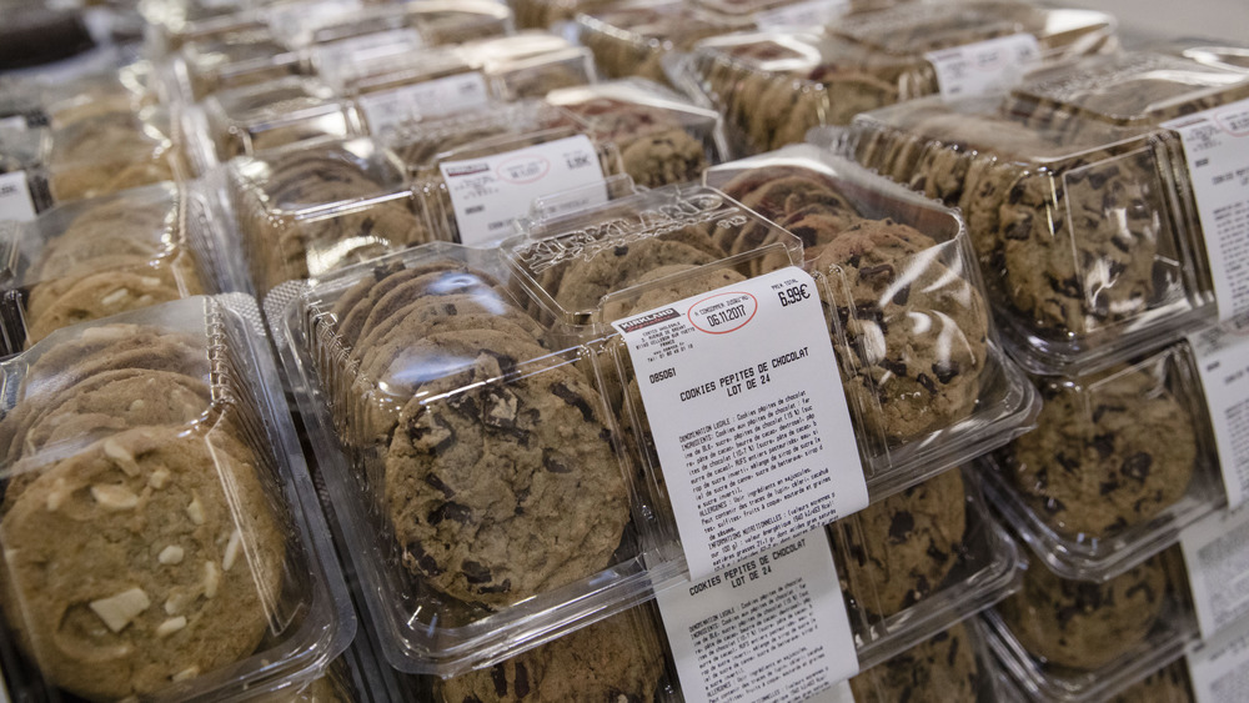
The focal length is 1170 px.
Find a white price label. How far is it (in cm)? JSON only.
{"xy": [747, 417], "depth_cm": 40.3}
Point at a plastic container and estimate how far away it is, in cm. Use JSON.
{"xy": [770, 247], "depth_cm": 44.9}
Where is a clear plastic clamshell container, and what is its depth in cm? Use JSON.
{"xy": [465, 457], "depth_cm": 38.4}
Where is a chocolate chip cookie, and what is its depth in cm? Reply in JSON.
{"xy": [502, 472], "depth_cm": 38.7}
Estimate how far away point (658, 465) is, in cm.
40.6
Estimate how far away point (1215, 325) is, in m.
0.520
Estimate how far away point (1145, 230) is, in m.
0.503
